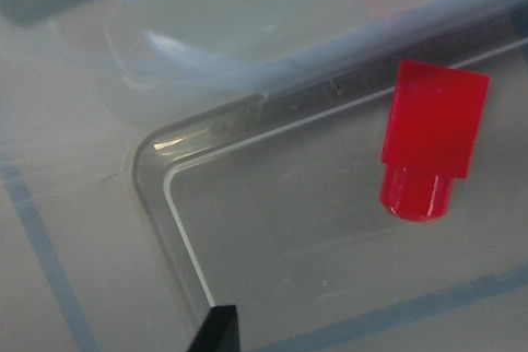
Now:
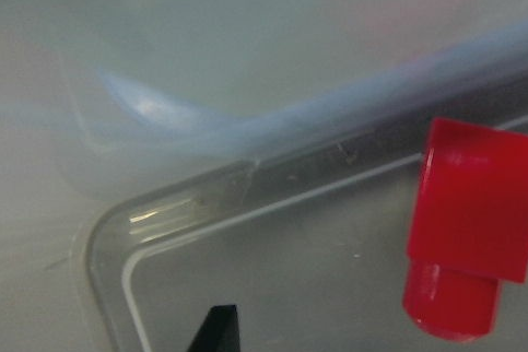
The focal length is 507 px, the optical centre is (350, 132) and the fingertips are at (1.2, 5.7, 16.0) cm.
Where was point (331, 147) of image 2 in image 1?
[325, 82]
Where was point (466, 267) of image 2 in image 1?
[425, 168]
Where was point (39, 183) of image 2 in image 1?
[92, 114]
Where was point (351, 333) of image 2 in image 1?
[342, 223]
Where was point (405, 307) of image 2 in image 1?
[381, 200]
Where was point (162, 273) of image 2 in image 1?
[194, 182]
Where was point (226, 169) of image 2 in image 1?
[242, 101]
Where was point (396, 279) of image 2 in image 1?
[375, 183]
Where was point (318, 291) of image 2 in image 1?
[316, 193]
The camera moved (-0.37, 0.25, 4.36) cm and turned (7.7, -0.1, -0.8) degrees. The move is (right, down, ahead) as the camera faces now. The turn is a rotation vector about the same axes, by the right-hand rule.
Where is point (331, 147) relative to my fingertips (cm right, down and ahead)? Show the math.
Same point in image 1: (325, 82)
Lens distortion: small
Without the rotation = (325, 82) rotated by (-7.7, 0.1, 0.8) degrees = (326, 150)
Shift in x = 326 - 331 = -5 px, too small to triangulate
Estimated depth ~ 16.9 cm
Right of the camera = (x - centre x) * depth / focal length = (331 - 350) * 16.9 / 507 = -0.6 cm
Down from the camera = (y - centre y) * depth / focal length = (147 - 132) * 16.9 / 507 = 0.5 cm
Offset = (right, down, depth) - fingertips = (-0.6, 0.5, 16.9) - (1.2, 5.7, 16.0) = (-1.8, -5.2, 0.9) cm
Between the fingers? no
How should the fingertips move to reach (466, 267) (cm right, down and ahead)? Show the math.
Same point in image 1: (425, 168)
Lens distortion: small
Without the rotation = (425, 168) rotated by (-7.7, 0.1, 0.8) degrees = (426, 239)
Shift in x = 426 - 466 = -40 px
Pixels from centre = 426 - 350 = 76 px
Depth = (focal length * move right - pixels from centre * move ahead) / shift = (507 * (-0.37) - 76 * 4.36) / (-40) = (-187.59 - 331.36) / (-40) = -518.95 / (-40) = 13.0 cm
Right of the camera = (x - centre x) * depth / focal length = (466 - 350) * 13.0 / 507 = 3.0 cm
Down from the camera = (y - centre y) * depth / focal length = (267 - 132) * 13.0 / 507 = 3.5 cm
Offset = (right, down, depth) - fingertips = (3.0, 3.5, 13.0) - (1.2, 5.7, 16.0) = (1.8, -2.2, -3.0) cm
Between the fingers? no
